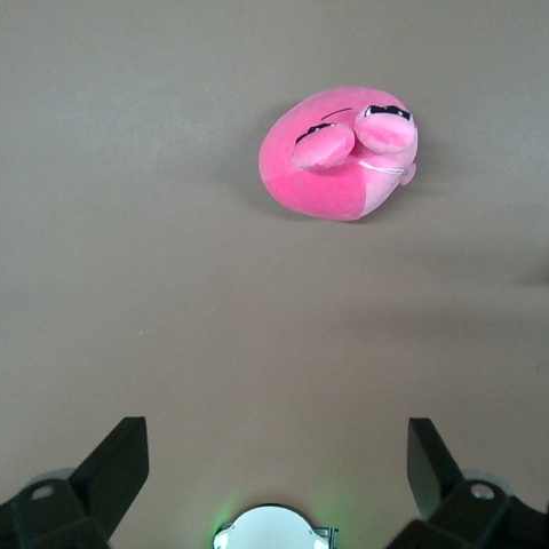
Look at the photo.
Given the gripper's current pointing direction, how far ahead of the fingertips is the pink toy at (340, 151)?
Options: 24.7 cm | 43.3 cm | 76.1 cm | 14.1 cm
24.7 cm
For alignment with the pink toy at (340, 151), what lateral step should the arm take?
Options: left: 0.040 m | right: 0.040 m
right: 0.040 m
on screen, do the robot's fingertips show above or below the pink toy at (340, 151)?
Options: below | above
below
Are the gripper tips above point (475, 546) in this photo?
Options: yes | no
yes
